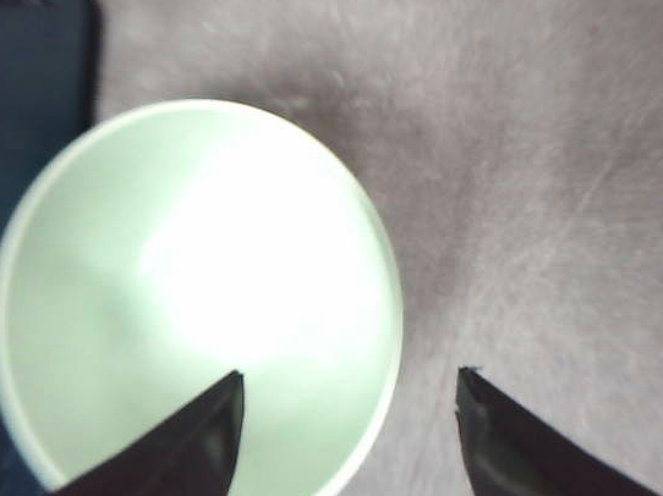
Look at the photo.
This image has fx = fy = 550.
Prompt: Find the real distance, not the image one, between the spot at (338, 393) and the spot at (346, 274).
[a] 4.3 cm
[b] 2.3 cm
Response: a

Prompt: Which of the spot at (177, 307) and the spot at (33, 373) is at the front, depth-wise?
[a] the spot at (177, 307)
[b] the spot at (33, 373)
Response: b

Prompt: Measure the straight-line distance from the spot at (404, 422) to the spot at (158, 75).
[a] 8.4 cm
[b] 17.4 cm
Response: b

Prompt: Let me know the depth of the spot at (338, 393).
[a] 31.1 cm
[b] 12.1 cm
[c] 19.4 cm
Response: c

